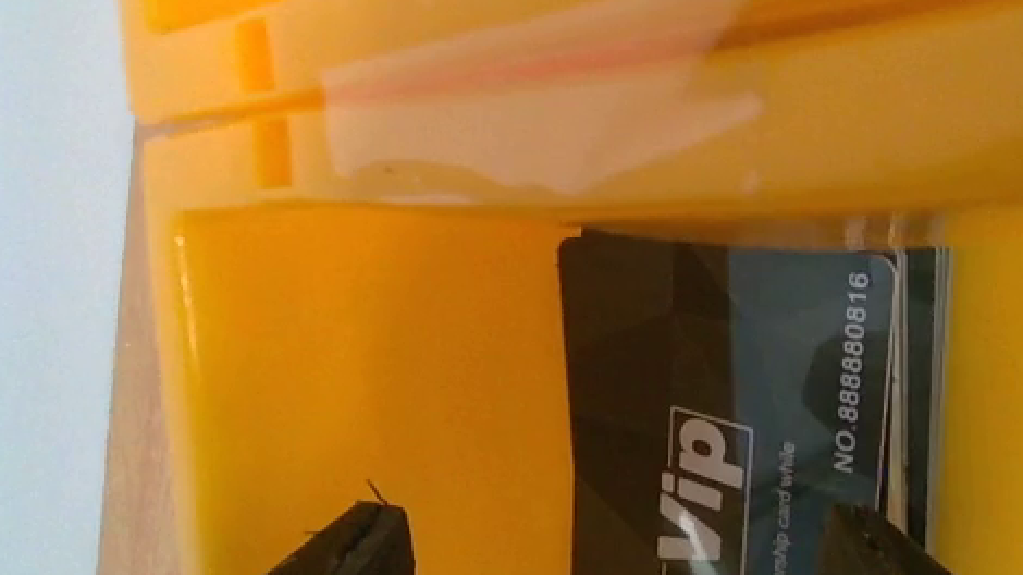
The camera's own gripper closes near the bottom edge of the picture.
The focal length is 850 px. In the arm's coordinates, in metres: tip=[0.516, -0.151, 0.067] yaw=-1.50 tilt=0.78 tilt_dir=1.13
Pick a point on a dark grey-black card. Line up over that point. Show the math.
Dark grey-black card: at (756, 462)
Going straight down, the gripper lands at: (773, 470)
Gap right in the image: about -0.003 m
Gap up in the image: about 0.000 m
Image right, in the arm's axes = (cos(yaw), sin(yaw)) = (cos(-1.50), sin(-1.50)) = (0.071, -0.997)
Image up, in the arm's axes = (-sin(yaw), cos(yaw)) = (0.997, 0.071)
Move = gap right * image right + gap up * image up = -0.003 * (0.071, -0.997) + 0.000 * (0.997, 0.071) = (0.000, 0.003) m
New position = tip + move = (0.516, -0.151) + (0.000, 0.003) = (0.516, -0.148) m
Length of the move = sqrt(0.000^2 + 0.003^2) = 0.003 m
Lined up before the move (within 0.02 m)? 0.003 < 0.02, so yes
